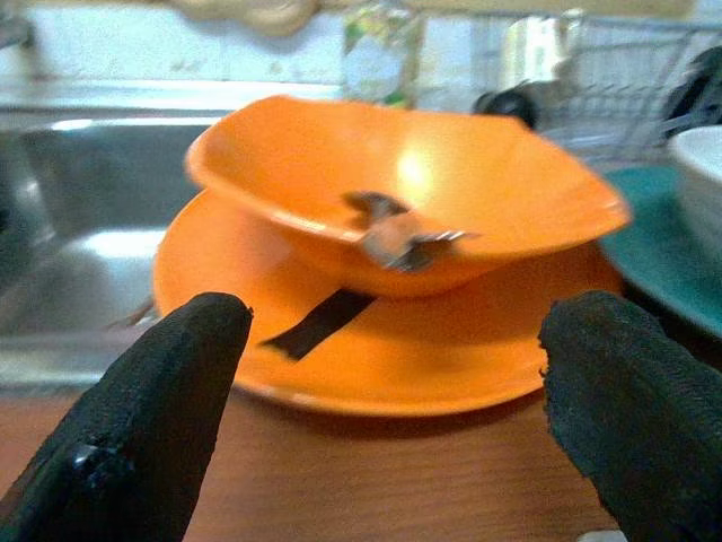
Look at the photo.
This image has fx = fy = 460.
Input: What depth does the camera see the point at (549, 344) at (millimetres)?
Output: 97
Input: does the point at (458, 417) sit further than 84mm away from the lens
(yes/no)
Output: Yes
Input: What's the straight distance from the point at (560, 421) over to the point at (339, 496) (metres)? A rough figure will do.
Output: 0.08
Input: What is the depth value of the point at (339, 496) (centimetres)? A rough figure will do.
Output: 14
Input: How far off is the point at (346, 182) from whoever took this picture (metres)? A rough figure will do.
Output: 0.28
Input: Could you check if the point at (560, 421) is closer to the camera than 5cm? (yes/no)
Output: No
